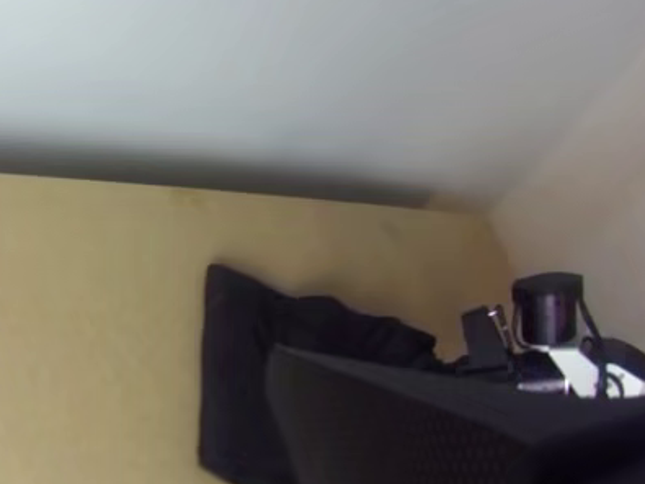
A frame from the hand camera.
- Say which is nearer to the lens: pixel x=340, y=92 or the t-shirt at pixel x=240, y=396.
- The t-shirt at pixel x=240, y=396.
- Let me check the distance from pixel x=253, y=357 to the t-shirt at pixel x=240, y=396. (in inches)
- 1.7 in.
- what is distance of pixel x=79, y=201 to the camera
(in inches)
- 19.2 in.
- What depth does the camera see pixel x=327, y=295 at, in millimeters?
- 603 mm.
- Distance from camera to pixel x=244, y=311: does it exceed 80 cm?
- No.
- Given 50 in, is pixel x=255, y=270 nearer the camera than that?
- Yes.
